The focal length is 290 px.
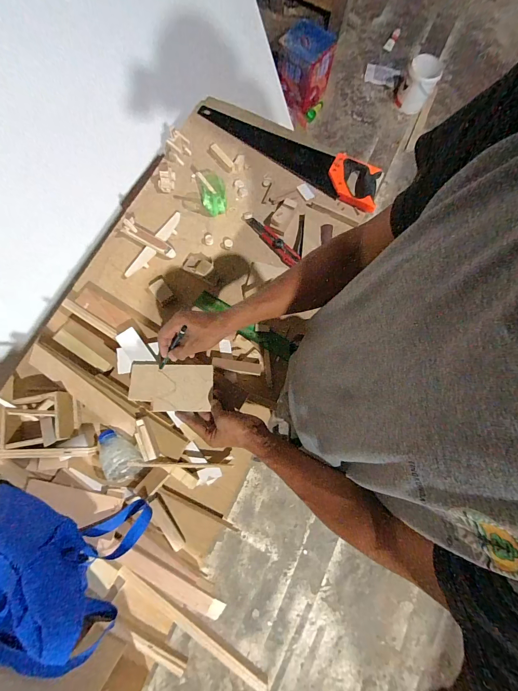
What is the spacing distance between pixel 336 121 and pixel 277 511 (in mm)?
2217

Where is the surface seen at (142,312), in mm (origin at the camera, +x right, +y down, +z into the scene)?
(-265, -73, 665)

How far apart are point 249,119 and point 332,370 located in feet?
2.571

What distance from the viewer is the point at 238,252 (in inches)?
28.02

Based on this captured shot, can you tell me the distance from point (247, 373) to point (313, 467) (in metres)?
0.250

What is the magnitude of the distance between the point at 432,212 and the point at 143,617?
0.733 metres

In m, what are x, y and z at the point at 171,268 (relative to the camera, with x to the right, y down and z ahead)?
(-0.204, -0.176, 0.689)

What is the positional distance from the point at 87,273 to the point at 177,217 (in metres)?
0.247

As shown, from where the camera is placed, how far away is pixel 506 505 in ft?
0.566

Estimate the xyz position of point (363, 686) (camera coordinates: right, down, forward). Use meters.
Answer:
(0.429, 1.402, 1.133)

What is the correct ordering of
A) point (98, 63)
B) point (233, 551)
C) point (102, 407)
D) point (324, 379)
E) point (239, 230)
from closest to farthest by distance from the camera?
point (324, 379)
point (102, 407)
point (239, 230)
point (98, 63)
point (233, 551)

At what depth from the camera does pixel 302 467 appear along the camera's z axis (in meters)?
0.432

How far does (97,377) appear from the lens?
1.898 ft

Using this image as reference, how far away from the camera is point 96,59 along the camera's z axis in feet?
3.054

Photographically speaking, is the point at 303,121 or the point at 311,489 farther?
the point at 303,121

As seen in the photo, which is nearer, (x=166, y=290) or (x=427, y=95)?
(x=166, y=290)

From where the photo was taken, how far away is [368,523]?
0.351m

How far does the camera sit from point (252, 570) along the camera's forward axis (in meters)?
1.224

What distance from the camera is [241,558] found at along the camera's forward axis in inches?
48.43

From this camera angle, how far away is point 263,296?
0.475m

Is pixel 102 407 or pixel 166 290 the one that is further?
pixel 166 290

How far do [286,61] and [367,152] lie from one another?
0.657 metres

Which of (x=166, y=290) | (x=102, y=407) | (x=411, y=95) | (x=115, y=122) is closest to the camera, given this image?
(x=102, y=407)
